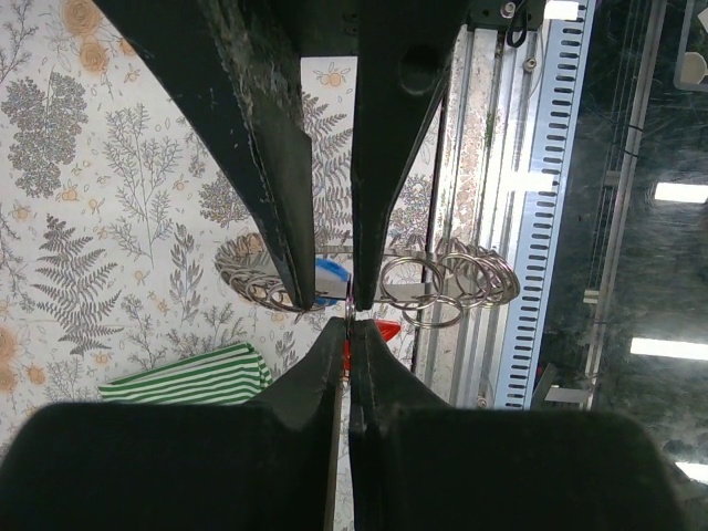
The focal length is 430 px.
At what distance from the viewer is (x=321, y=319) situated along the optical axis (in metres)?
0.463

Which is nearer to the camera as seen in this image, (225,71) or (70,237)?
(225,71)

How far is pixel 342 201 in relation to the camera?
44.3 cm

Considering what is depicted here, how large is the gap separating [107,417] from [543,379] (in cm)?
49.6

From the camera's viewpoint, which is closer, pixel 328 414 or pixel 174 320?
pixel 328 414

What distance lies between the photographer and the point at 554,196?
1.423ft

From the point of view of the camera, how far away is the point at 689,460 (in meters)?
0.474

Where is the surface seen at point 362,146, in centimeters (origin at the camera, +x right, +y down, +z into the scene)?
(0.1, -2.6, 9.0)

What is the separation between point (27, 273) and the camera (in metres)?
0.466

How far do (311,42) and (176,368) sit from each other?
426 millimetres

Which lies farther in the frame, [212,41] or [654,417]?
[654,417]

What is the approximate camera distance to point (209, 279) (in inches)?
18.11

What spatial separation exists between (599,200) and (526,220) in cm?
7.5

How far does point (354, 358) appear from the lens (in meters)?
0.102

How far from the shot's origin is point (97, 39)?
42.7 centimetres

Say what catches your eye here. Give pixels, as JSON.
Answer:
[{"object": "keyring", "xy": [476, 277]}]

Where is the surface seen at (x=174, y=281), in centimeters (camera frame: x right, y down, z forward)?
(-19.6, 1.1, 46.2)

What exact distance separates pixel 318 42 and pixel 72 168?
43.6 centimetres
